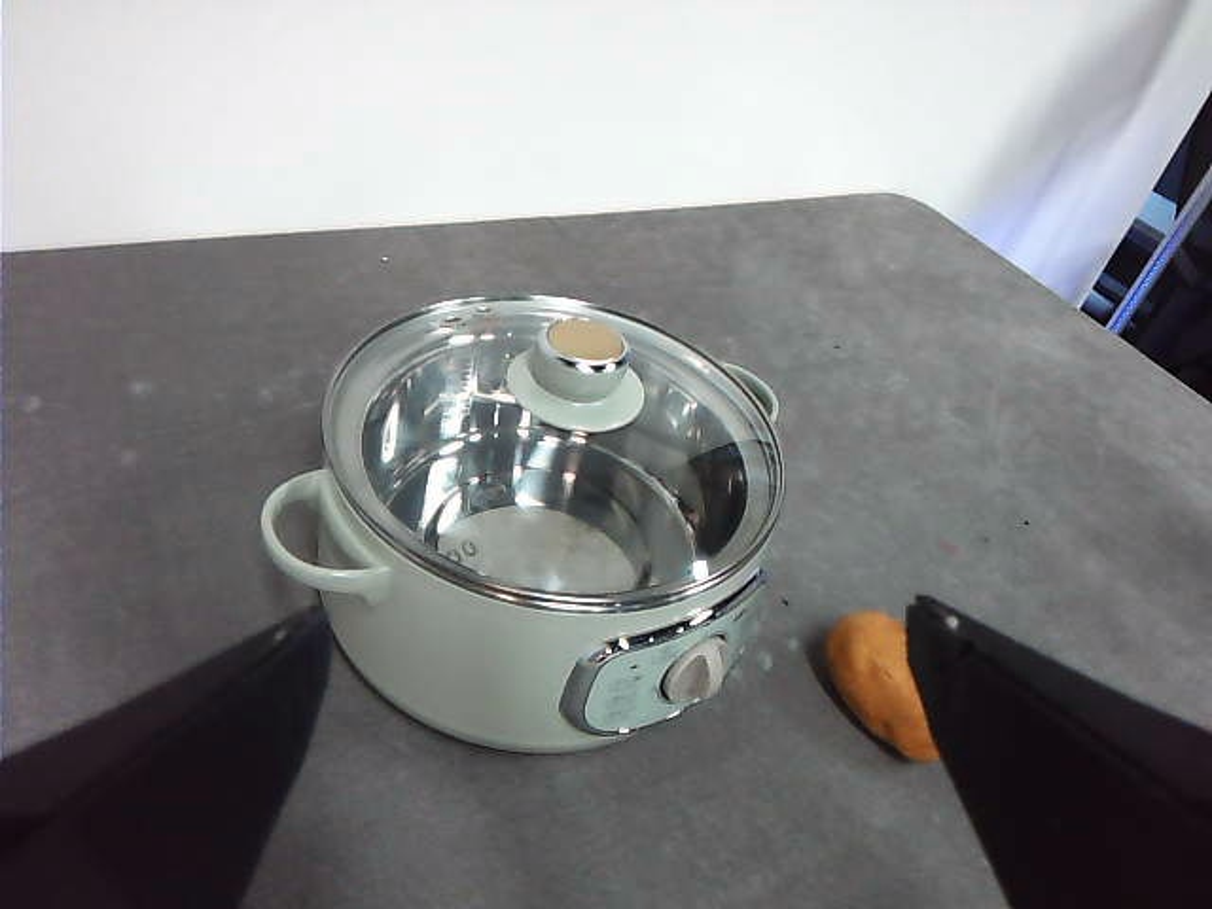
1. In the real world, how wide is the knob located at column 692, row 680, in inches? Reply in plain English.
The knob located at column 692, row 680 measures 1.3 in across.
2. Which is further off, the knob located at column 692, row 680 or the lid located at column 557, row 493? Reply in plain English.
Ranking the knob located at column 692, row 680 and the lid located at column 557, row 493 by depth, the farther comes out as the lid.
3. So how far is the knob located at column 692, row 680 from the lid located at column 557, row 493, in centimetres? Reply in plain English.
The segment joining the knob located at column 692, row 680 and the lid located at column 557, row 493 has a length of 19.4 cm.
